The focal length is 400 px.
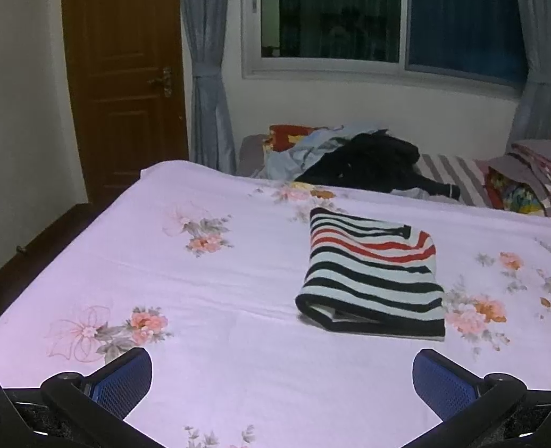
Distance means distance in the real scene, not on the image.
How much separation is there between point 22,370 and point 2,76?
7.077 ft

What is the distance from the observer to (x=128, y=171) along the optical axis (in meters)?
2.556

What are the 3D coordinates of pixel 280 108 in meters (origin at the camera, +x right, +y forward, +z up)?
(0.024, 2.229, 0.665)

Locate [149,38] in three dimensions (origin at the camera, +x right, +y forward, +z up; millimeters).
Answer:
(-752, 2121, 1127)

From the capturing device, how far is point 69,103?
7.839 ft

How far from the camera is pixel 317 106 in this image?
2.195 m

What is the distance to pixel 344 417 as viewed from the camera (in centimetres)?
40.7

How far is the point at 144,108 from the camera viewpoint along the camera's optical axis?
2331mm

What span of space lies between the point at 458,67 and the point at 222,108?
4.529 ft

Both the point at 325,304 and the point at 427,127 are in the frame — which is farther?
the point at 427,127

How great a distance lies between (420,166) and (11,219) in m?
2.391

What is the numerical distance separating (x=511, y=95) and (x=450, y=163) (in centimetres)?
61.7

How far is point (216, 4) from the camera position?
6.217 feet

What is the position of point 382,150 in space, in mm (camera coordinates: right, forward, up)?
(452, 1641, 317)

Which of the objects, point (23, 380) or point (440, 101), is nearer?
point (23, 380)

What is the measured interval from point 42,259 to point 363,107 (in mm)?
2129

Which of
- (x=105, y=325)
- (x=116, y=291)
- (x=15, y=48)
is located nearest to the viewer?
(x=105, y=325)

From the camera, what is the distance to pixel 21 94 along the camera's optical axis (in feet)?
6.568

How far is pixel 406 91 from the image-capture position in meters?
2.077

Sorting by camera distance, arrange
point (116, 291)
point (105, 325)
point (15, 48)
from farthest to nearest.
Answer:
point (15, 48), point (116, 291), point (105, 325)

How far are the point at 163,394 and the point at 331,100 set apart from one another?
2009 millimetres

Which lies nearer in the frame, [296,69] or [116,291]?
[116,291]

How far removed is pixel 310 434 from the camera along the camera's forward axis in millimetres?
388
